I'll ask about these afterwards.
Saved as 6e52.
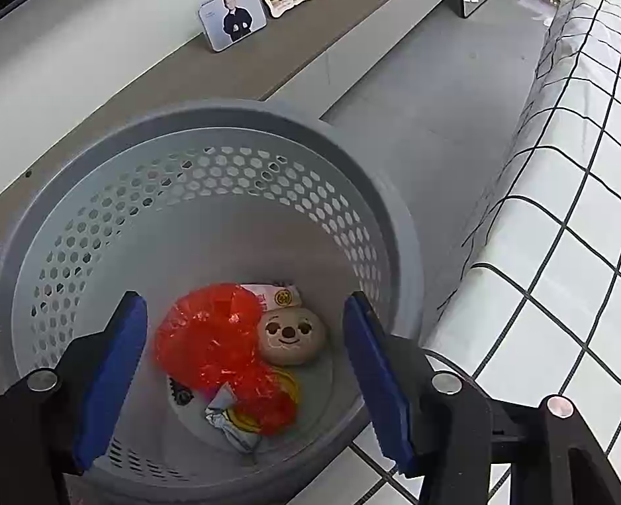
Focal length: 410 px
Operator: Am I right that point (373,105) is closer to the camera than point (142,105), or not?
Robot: Nope
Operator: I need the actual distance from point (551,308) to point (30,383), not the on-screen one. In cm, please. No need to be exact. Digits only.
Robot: 19
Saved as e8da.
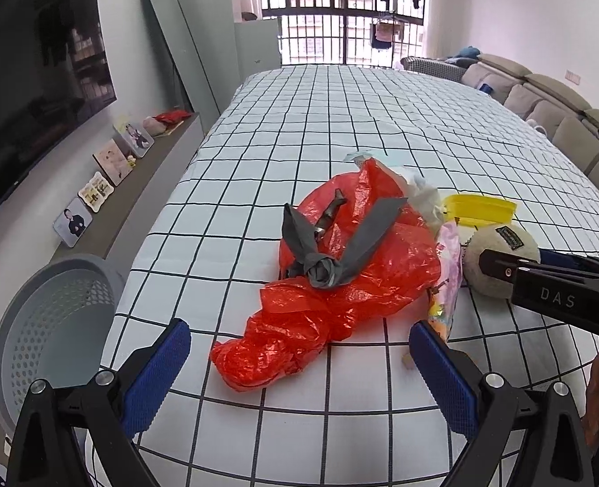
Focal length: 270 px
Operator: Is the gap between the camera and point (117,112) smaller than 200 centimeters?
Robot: Yep
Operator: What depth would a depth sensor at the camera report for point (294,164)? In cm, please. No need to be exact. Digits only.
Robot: 33
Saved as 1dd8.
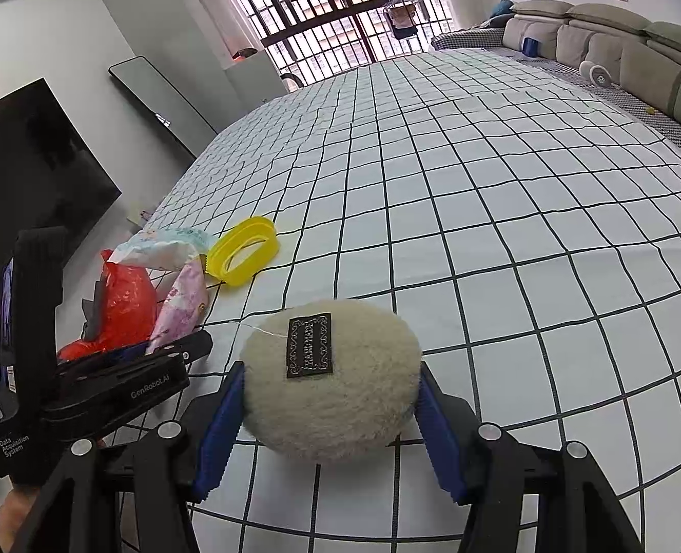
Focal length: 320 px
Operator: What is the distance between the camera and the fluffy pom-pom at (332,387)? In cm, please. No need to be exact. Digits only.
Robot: 10
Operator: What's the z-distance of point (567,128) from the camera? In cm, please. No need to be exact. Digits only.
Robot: 26
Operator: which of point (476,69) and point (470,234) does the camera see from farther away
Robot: point (476,69)
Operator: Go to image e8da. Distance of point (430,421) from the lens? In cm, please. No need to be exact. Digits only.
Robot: 13
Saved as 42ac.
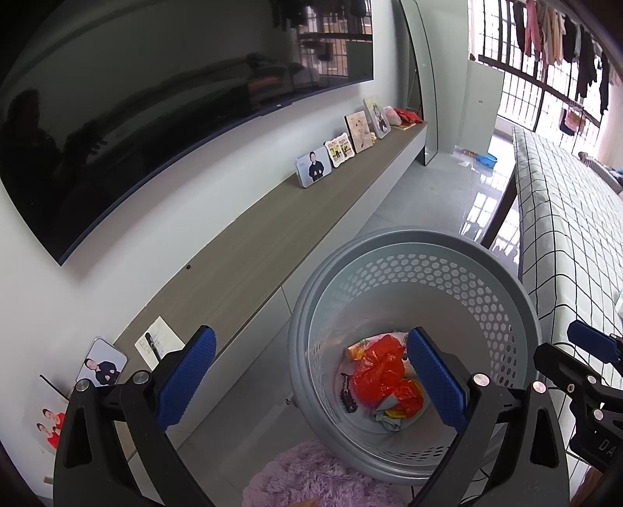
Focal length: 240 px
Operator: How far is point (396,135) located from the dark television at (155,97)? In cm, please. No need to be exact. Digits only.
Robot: 125
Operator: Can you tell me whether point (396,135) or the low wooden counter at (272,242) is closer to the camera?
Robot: low wooden counter at (272,242)
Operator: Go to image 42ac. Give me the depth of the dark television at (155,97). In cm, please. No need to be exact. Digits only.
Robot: 34
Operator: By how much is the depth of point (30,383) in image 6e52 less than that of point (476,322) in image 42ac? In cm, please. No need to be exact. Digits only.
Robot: 19
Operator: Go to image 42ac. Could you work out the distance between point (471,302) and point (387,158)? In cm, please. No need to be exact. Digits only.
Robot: 95
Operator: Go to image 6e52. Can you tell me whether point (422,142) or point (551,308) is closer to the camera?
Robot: point (551,308)
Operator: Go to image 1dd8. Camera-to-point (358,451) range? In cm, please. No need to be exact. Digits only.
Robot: 10
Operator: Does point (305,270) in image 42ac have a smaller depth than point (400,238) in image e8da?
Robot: Nope
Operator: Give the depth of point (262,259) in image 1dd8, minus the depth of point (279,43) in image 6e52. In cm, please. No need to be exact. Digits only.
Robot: -59
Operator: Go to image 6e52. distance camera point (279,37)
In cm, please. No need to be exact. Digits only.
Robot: 86
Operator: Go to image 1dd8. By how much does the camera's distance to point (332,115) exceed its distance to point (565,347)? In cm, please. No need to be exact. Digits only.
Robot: 40
